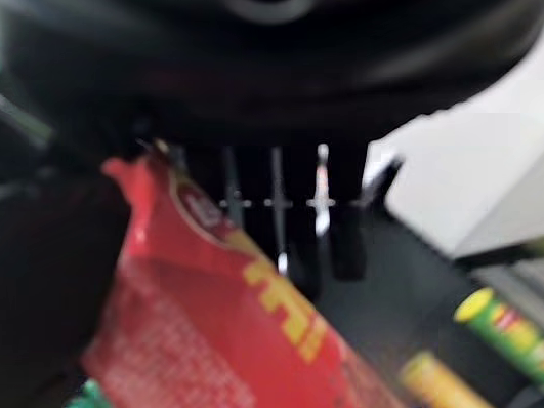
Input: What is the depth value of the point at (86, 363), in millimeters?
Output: ~78 millimeters
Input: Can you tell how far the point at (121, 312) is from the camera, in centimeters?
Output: ~7.7 centimeters
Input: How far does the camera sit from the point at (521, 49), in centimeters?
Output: ~5.3 centimeters
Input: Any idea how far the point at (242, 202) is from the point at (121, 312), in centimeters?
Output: ~5.1 centimeters
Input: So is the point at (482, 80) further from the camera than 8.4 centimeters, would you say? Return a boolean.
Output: false
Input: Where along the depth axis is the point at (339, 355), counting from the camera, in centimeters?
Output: ~8.7 centimeters
